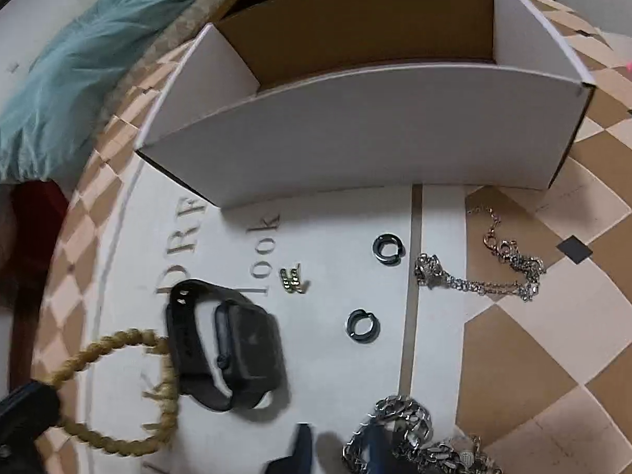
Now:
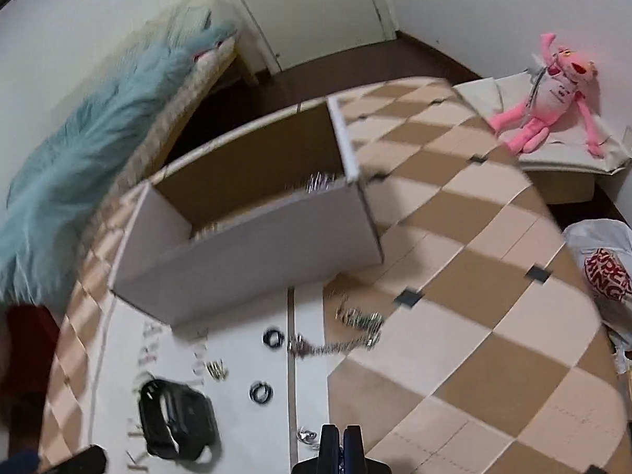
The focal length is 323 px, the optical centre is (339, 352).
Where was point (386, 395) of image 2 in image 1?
[536, 371]
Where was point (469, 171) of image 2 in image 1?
[631, 124]
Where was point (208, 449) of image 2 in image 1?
[270, 393]
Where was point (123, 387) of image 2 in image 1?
[144, 284]
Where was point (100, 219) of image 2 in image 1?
[130, 82]
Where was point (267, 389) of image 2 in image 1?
[372, 322]
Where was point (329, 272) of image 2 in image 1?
[480, 177]
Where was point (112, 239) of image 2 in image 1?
[144, 100]
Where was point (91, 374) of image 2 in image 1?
[100, 261]
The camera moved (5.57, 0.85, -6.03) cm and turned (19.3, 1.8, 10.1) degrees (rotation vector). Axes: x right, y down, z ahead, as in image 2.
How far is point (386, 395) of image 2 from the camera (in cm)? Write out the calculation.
Same point in image 1: (536, 371)
Lens distortion: too large to triangulate
Depth ≈ 17.1 cm
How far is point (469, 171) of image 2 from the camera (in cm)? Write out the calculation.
Same point in image 1: (631, 124)
Lens distortion: too large to triangulate
Depth ≈ 21.0 cm
